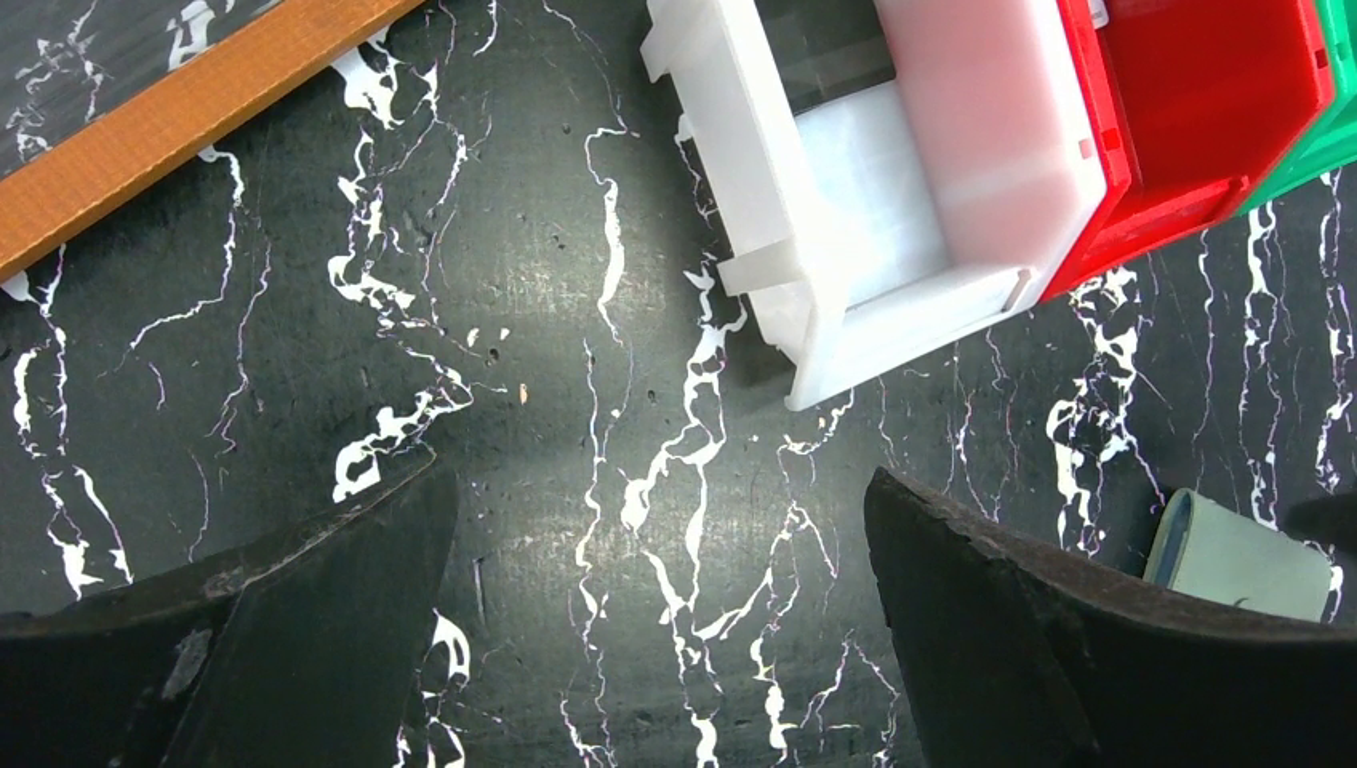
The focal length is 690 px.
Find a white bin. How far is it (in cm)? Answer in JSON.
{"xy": [906, 199], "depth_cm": 30.8}
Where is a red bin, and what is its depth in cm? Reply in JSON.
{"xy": [1208, 92], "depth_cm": 30.0}
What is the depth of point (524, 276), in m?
0.27
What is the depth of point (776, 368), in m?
0.30
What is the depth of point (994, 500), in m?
0.33
